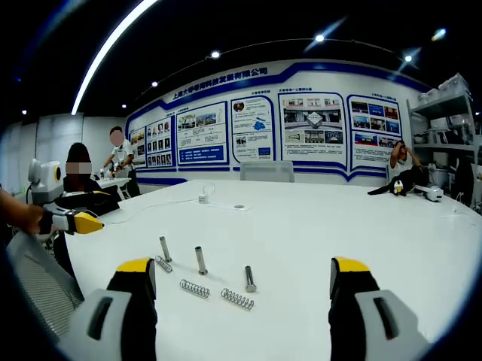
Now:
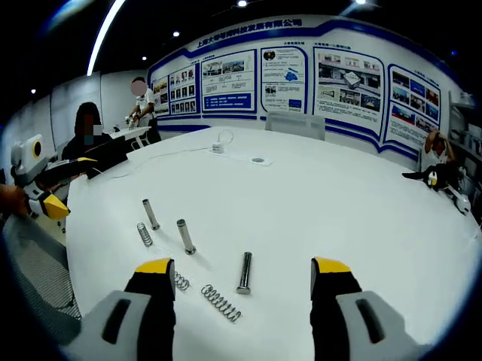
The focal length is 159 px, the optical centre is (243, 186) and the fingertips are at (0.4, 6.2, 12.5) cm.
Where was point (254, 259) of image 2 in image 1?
[253, 271]
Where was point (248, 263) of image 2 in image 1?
[250, 273]
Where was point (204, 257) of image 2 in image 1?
[216, 275]
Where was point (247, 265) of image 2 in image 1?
[250, 273]
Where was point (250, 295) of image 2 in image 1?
[257, 292]
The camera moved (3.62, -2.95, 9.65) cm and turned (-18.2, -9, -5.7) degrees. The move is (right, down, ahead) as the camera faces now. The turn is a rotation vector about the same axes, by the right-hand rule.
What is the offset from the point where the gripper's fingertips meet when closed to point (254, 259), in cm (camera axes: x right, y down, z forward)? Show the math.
Match in image 1: (253, 271)
Lens distortion: too large to triangulate
Depth ≈ 20.0 cm
Right of the camera ≈ 1.4 cm
Down from the camera ≈ 10.0 cm
From the fingertips = (right, down, depth) - fingertips = (1.4, 10.0, 20.0) - (0.4, 6.2, 12.5) = (1.0, 3.8, 7.5) cm
Between the fingers? no
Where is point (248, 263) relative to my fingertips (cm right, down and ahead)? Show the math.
Match in image 1: (250, 273)
Lens distortion: too large to triangulate
Depth ≈ 18.2 cm
Right of the camera ≈ 0.6 cm
Down from the camera ≈ 9.7 cm
From the fingertips = (right, down, depth) - fingertips = (0.6, 9.7, 18.2) - (0.4, 6.2, 12.5) = (0.2, 3.5, 5.7) cm
Between the fingers? no
